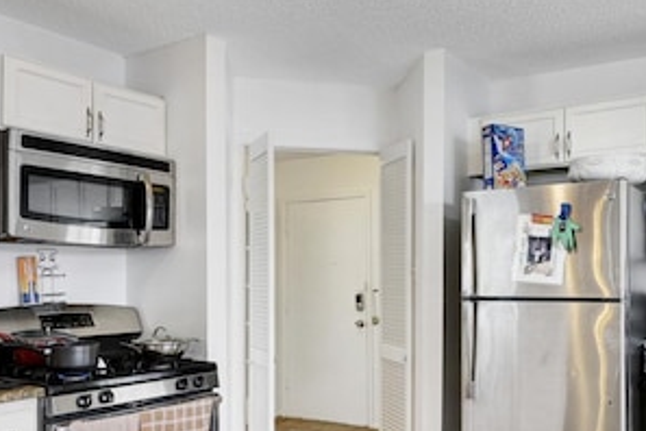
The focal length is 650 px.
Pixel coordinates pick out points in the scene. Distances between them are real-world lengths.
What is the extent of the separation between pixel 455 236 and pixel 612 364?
3.61 ft

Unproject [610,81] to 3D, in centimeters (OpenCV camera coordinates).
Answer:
(150, -69, 326)

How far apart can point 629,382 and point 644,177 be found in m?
0.87

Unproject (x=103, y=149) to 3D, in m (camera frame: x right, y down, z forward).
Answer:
(-0.94, -0.27, 3.01)

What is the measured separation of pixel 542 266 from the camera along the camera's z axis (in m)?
2.59

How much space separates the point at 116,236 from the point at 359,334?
9.37 feet

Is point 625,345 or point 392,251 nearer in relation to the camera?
point 625,345

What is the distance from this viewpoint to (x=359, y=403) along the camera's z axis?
5388 mm

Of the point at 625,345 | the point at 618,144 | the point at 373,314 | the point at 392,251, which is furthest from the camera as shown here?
the point at 373,314

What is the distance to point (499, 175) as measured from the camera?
2979 millimetres

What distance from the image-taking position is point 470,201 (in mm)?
2828

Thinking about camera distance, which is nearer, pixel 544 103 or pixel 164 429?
pixel 164 429

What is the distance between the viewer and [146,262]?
3.40 meters

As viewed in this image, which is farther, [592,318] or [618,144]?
[618,144]

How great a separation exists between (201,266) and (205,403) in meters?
0.65

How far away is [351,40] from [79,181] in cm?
137

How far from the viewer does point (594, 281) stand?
2.46 m

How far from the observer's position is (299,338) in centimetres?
583

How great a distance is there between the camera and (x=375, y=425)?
5.30 metres

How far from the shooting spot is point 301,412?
575 centimetres

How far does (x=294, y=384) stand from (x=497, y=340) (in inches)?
135

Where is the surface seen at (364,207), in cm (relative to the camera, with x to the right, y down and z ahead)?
(38, -5, 552)

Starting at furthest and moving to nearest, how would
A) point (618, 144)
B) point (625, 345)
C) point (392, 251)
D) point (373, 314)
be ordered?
point (373, 314)
point (392, 251)
point (618, 144)
point (625, 345)
